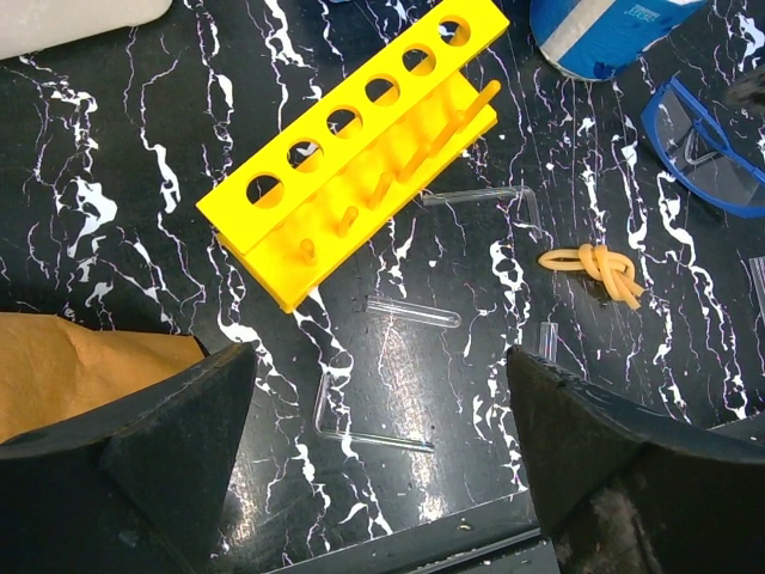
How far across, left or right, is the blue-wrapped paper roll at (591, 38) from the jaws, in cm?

16.2 cm to the right.

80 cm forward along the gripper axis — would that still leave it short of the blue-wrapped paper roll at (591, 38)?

No.

